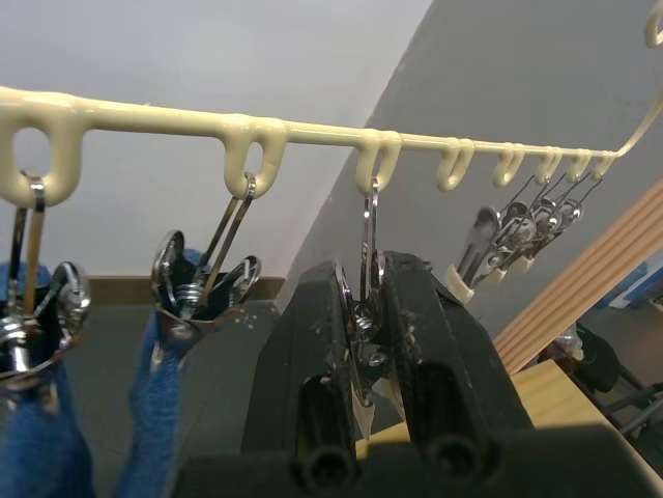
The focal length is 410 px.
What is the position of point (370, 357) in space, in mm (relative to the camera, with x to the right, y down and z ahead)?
(9, 25, 92)

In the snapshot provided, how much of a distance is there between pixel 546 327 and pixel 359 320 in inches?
21.00

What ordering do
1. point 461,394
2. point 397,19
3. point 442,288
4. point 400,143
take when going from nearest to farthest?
point 461,394 → point 442,288 → point 400,143 → point 397,19

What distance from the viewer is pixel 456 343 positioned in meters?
0.067

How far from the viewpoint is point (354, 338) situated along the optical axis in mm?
91

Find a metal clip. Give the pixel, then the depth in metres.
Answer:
(366, 310), 0.093 metres

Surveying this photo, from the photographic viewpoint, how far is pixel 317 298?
84 mm

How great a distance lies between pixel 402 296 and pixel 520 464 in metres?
0.035

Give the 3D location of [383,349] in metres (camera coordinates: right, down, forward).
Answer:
(0.012, 0.023, 0.090)

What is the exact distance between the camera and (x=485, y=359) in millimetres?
67

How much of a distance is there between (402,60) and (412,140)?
852 millimetres

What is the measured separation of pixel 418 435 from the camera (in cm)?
6.6

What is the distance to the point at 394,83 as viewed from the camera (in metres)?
0.908

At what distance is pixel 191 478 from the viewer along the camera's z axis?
0.170 ft

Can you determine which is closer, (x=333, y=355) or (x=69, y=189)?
(x=333, y=355)

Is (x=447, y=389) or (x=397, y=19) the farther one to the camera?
(x=397, y=19)

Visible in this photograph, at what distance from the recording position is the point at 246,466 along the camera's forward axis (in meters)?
0.053
